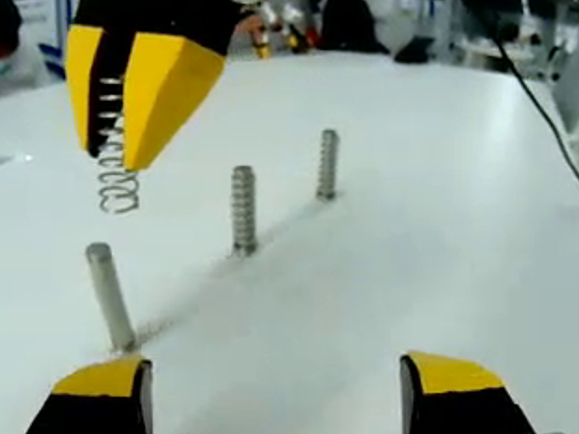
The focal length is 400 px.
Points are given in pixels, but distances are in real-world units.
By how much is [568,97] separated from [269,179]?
1196 mm

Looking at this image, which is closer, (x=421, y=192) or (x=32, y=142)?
(x=421, y=192)

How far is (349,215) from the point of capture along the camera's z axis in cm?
31.2

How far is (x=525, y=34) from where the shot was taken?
378.3cm

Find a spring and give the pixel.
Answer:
(112, 157)

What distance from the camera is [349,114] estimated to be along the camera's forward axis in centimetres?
60.4

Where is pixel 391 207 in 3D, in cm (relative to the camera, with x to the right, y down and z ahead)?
(8.6, -0.7, 32.5)

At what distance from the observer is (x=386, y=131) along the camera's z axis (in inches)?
20.73

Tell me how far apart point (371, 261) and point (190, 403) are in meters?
0.148

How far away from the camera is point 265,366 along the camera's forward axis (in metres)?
0.178

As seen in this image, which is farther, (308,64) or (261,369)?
(308,64)

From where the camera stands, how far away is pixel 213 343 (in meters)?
0.188

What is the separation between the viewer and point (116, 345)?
17.1cm

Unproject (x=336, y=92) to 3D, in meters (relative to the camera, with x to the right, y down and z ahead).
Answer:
(0.097, -0.253, 0.773)

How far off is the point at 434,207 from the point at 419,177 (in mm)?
65

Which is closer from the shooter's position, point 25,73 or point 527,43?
point 25,73

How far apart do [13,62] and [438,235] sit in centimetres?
134.9

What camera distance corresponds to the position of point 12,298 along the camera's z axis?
19.6cm
